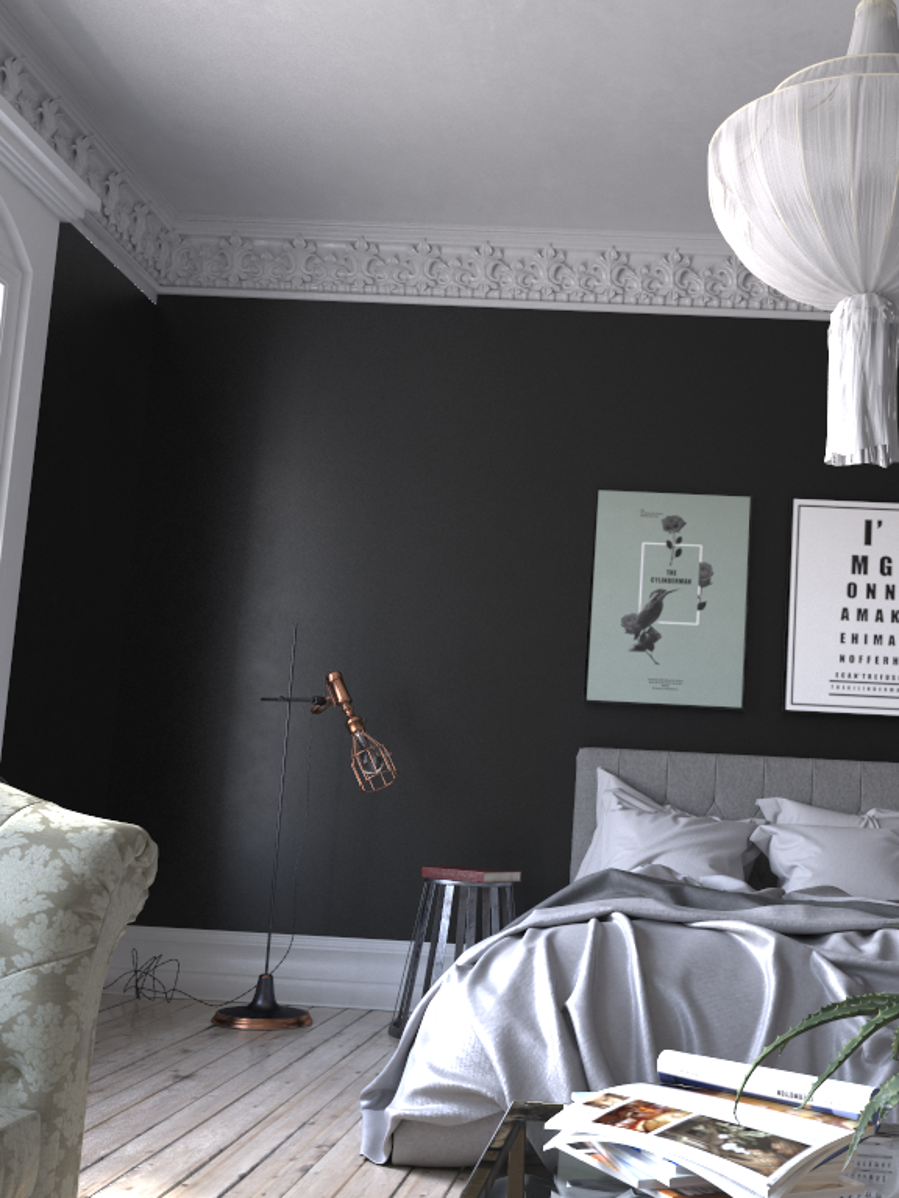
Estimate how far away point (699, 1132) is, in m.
1.780
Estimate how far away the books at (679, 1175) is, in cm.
177.2
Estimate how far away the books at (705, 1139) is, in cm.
177.6
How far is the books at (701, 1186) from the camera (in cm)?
175.7
